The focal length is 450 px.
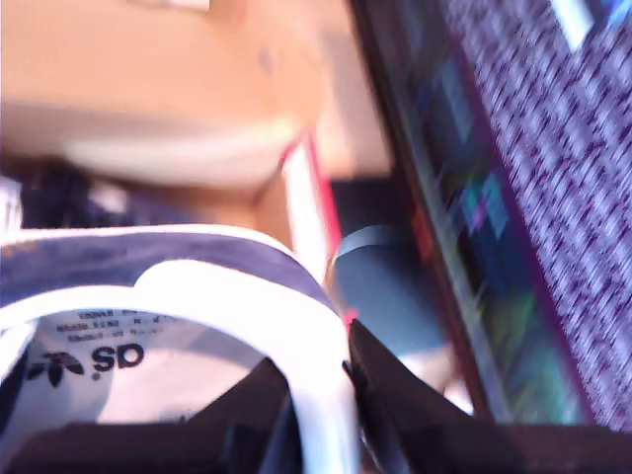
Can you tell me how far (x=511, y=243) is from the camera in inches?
10.16

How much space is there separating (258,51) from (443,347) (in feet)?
1.017

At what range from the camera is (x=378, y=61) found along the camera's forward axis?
33.5 cm

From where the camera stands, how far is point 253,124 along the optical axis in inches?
11.05

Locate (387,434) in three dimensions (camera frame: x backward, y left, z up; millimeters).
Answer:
(-82, -12, -36)

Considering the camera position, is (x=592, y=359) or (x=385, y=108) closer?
(x=592, y=359)

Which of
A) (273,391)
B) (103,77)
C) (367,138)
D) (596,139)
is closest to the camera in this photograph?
(273,391)

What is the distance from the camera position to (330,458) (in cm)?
9.0

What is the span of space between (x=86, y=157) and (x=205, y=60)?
0.391 feet

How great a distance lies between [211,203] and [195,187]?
1.13 inches

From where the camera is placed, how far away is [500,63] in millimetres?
260

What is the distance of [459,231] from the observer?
284 millimetres

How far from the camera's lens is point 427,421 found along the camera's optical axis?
7.8 centimetres

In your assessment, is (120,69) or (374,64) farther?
(374,64)

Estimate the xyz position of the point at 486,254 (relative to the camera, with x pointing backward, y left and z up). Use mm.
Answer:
(-270, -99, -10)

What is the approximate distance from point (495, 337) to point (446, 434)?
0.767 ft

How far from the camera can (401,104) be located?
318 mm

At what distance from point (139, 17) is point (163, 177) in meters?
0.147

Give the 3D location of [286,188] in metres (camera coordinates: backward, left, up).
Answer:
(-0.318, 0.025, 0.035)

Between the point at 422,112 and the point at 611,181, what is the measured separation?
12.7 cm

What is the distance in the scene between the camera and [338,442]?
0.091m

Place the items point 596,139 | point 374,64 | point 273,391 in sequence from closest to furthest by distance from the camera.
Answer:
1. point 273,391
2. point 596,139
3. point 374,64
